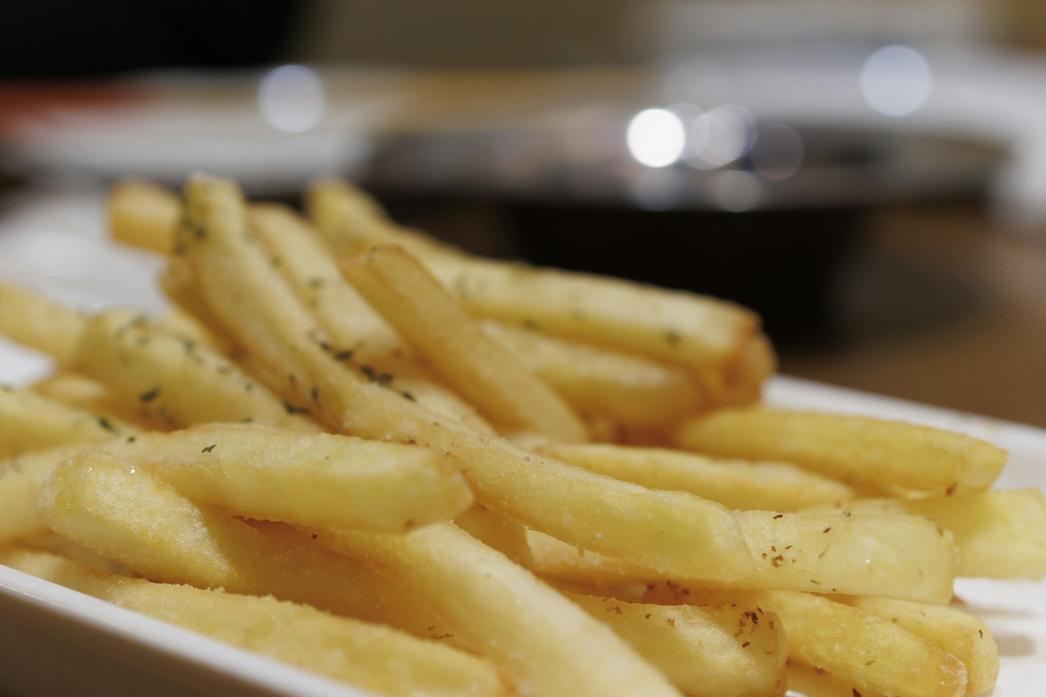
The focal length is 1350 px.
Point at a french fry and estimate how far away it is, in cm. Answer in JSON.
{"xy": [405, 420], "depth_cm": 17.1}
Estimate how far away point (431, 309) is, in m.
0.180
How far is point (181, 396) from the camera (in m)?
0.183
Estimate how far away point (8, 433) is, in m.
0.182
